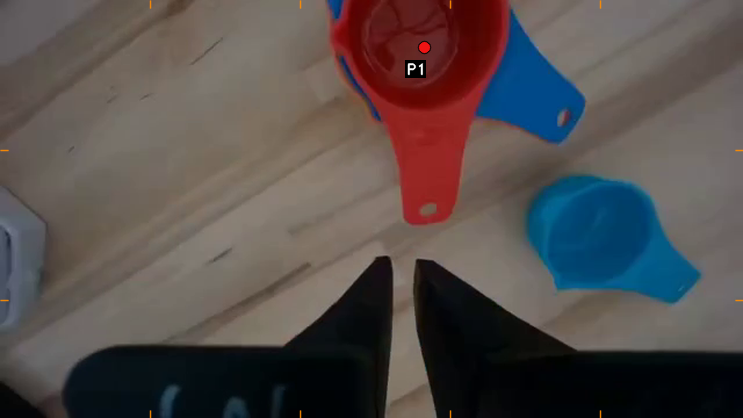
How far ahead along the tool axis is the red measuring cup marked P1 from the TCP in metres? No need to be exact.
It's 0.13 m.
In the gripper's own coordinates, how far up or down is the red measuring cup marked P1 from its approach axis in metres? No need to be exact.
0.07 m up in the tool frame.
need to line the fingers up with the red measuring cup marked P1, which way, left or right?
Should be right.
